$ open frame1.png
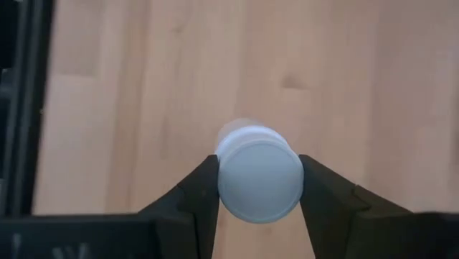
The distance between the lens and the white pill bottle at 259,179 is 3.7in.
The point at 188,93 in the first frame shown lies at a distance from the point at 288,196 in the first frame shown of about 6.6in.
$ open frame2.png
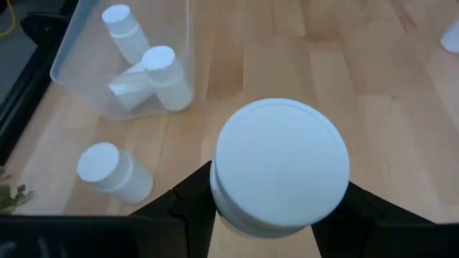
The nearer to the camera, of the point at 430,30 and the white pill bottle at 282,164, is the white pill bottle at 282,164.
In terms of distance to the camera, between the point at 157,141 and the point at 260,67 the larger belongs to the point at 260,67.
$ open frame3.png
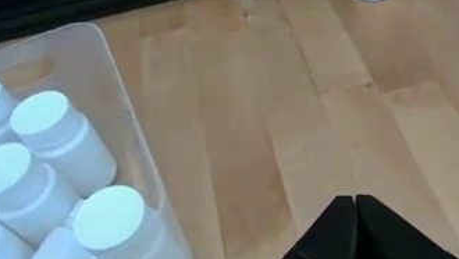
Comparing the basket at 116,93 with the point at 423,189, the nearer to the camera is the point at 423,189.
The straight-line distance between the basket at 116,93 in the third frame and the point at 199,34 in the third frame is 3.8in.
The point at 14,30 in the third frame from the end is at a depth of 8.8in.
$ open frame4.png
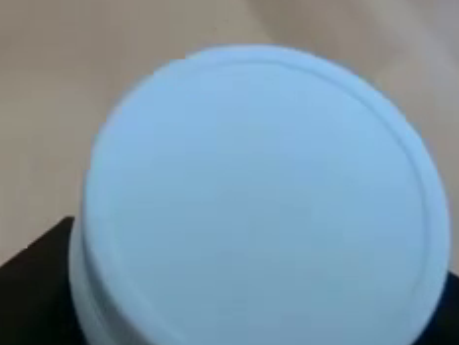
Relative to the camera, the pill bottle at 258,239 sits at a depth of 2.4in.
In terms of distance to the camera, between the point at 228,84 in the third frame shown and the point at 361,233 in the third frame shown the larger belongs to the point at 228,84 in the third frame shown.
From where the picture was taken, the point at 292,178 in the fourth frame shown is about 2.5in away.
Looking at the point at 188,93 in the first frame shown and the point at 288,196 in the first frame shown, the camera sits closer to the point at 288,196 in the first frame shown.
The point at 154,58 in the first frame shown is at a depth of 9.1in.
